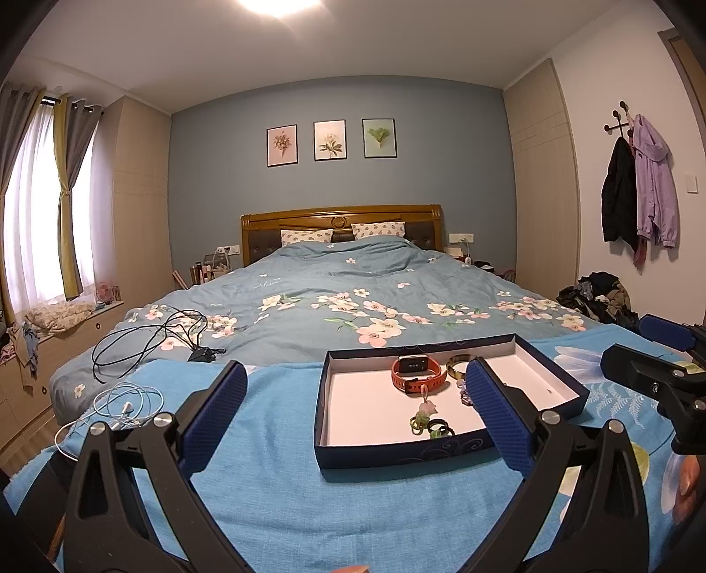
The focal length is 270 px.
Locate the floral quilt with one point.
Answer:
(353,304)

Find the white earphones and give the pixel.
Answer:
[126, 403]

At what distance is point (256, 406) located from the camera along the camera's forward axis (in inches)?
11.31

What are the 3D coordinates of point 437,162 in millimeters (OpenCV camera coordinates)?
(758, -1133, 2255)

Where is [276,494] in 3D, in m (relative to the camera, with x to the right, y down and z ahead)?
(-0.066, 0.172, 0.167)

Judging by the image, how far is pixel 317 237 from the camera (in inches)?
85.87

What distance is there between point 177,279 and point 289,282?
208.2 cm

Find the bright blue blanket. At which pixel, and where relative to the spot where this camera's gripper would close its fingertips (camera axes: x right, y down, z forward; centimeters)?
[264,494], offset (-7.5, 13.8, 3.4)

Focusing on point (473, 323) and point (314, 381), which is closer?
point (314, 381)

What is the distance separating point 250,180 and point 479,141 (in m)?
2.243

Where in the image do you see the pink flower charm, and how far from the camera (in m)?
[426, 407], 0.274 m

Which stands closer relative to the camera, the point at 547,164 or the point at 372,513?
the point at 372,513

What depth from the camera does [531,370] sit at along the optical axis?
320 mm

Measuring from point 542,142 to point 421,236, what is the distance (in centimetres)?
144.7

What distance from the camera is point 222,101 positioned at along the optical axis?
2102 millimetres

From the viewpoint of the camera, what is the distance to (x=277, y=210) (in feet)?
7.723

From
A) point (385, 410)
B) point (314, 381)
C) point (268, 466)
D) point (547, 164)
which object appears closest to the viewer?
point (268, 466)

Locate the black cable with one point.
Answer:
[150,340]

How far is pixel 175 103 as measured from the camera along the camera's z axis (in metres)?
1.894

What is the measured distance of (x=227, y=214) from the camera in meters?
2.358

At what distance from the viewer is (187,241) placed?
2.410 metres

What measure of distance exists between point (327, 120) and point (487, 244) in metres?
1.930
